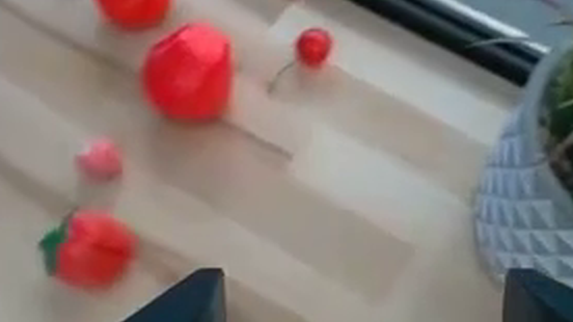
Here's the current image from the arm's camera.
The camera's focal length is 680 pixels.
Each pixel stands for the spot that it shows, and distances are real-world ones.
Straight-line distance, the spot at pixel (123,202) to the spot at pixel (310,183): 118 mm.
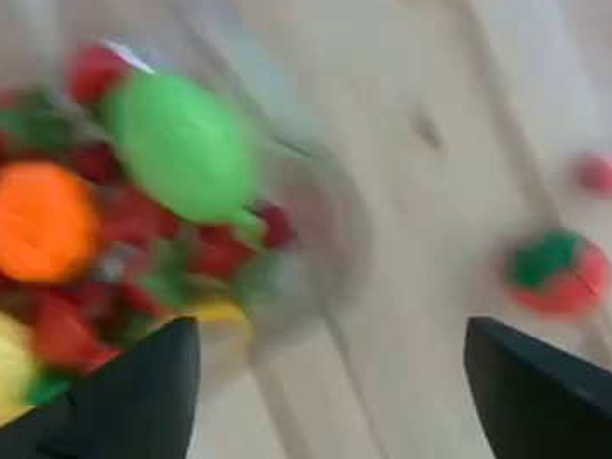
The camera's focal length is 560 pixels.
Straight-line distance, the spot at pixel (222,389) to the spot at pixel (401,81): 180 mm.
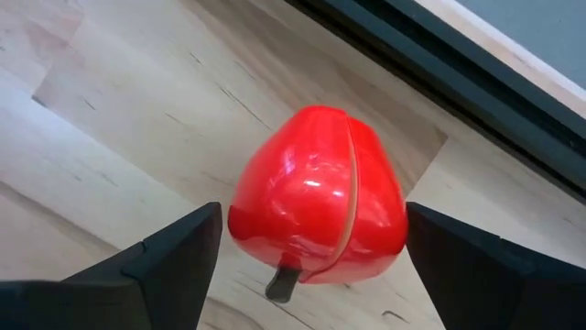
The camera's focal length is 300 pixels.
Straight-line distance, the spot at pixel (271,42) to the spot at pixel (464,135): 95 mm.
